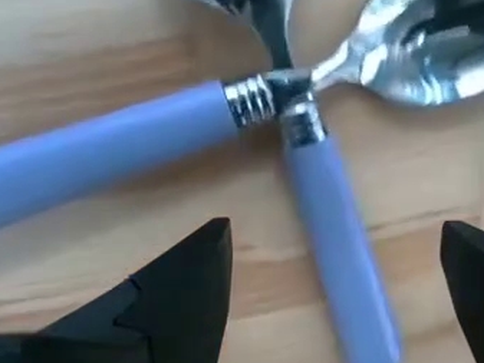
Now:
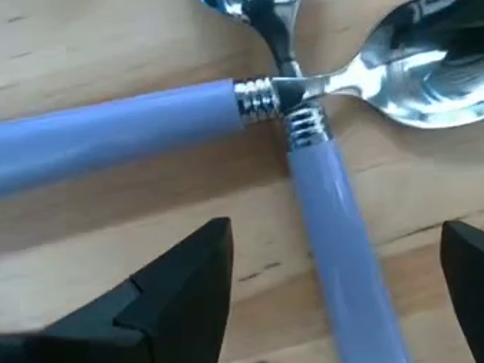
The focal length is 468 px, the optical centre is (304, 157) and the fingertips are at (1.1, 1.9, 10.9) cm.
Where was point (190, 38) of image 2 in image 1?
[144, 6]
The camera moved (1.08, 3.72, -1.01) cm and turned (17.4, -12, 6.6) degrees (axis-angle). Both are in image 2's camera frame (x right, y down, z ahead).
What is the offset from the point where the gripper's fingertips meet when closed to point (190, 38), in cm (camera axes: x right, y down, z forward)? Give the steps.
In image 1: (144, 6)
Lens distortion: small
Corrected for the turn = (144, 6) rotated by (-17.4, 12, -6.6) degrees = (246, 169)
Parallax in y = 169 − 38 = 131 px
Pixels from centre = 169 − 157 = 12 px
Depth = (focal length × move down − pixels from centre × move ahead) ÷ parallax = (468 × 3.72 − 12 × (-1.01)) ÷ 131 = (1740.96 − (-12.12)) ÷ 131 = 1753.08 ÷ 131 = 13.4 cm
Right of the camera = (x − centre x) × depth ÷ focal length = (190 − 304) × 13.4 ÷ 468 = -3.3 cm
Down from the camera = (y − centre y) × depth ÷ focal length = (38 − 157) × 13.4 ÷ 468 = -3.4 cm
From the fingertips = (right, down, depth) − fingertips = (-3.3, -3.4, 13.4) − (1.1, 1.9, 10.9) = (-4.4, -5.3, 2.5) cm
Between the fingers? no
